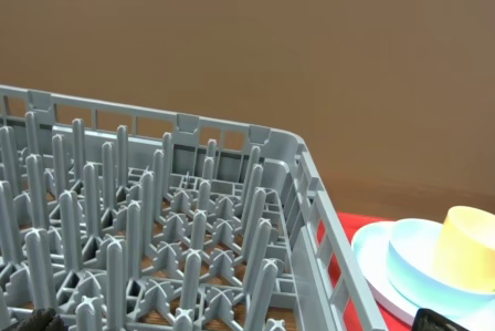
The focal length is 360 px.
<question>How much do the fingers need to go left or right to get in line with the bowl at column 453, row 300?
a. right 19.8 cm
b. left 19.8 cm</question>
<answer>a</answer>
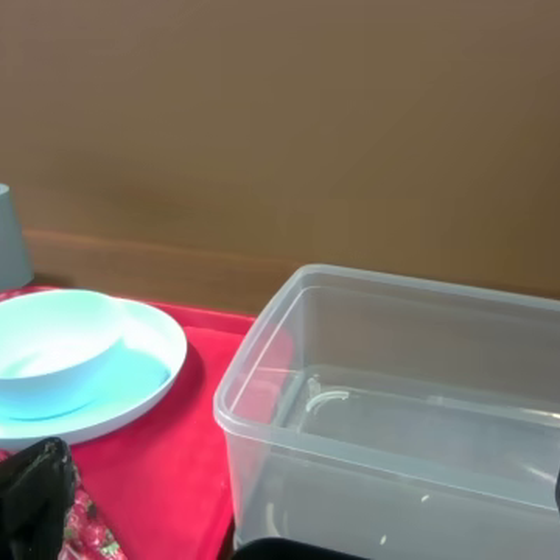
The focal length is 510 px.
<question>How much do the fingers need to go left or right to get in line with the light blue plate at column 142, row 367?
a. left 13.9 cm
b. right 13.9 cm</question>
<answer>a</answer>
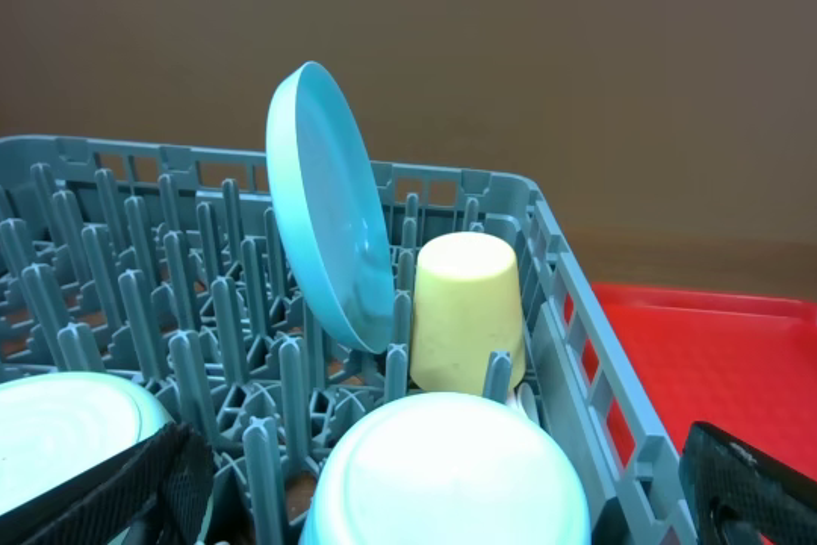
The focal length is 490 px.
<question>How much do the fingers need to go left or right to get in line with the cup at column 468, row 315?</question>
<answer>Right 1.2 cm</answer>
